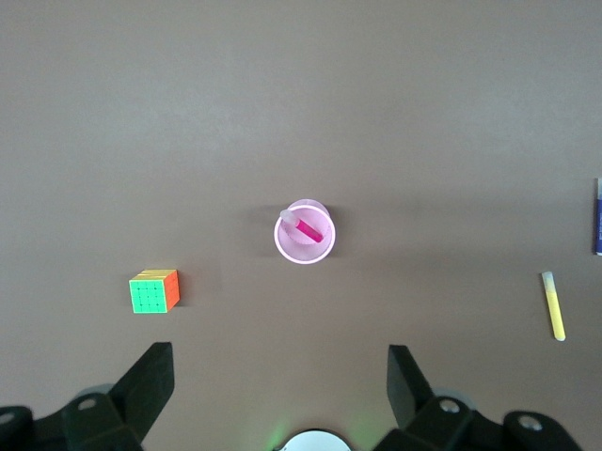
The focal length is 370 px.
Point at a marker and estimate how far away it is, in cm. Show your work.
Position in the image: (548, 279)
Edge pixels: (546, 271), (560, 340)
Span in the image = sqrt((560 - 546)**2 + (340 - 271)**2) = 70 px
Physical span ~ 12.9 cm
Depth = focal length * physical span / span in the image = 370 * 12.9 / 70 = 68.2 cm
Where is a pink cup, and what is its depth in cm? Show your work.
Position in the image: (293, 243)
Edge pixels: (283, 255), (328, 210)
Span in the image = sqrt((328 - 283)**2 + (255 - 210)**2) = 64 px
Physical span ~ 9.7 cm
Depth = focal length * physical span / span in the image = 370 * 9.7 / 64 = 56.1 cm
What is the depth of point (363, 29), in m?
0.571
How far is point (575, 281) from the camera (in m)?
0.633
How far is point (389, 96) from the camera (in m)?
0.589
